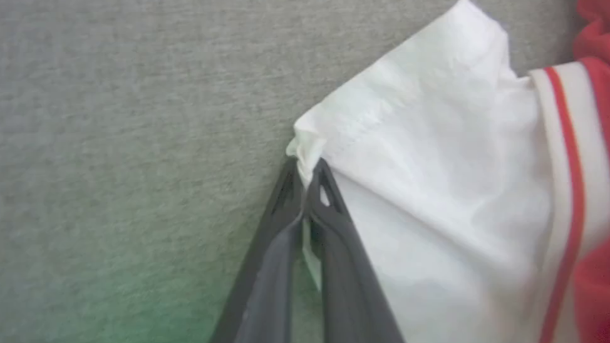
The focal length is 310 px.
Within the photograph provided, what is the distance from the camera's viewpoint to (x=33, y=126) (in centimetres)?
8.5

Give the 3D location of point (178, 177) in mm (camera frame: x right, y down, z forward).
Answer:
(-38, 2, 91)

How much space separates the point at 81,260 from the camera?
8.4cm

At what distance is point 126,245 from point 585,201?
15.3 centimetres

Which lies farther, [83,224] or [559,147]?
[559,147]

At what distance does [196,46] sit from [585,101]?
142mm

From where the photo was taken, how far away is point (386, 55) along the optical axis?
0.108 m

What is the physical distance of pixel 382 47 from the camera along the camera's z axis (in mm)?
109

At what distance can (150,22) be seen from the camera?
95 millimetres

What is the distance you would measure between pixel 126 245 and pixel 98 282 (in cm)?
1.2

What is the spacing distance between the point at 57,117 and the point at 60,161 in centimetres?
1.4

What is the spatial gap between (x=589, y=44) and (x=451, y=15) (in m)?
0.062

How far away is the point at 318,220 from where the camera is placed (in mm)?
76

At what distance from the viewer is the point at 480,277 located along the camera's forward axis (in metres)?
0.107

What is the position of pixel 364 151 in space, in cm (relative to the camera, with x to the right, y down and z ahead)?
(2.0, -0.7, 10.4)

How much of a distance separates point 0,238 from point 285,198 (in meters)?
0.081

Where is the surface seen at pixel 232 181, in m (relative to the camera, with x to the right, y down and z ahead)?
(-0.022, 0.003, 0.094)

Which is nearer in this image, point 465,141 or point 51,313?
point 51,313

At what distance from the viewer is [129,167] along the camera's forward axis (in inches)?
3.50

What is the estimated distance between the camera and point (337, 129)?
0.102 meters

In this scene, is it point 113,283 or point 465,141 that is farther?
point 465,141
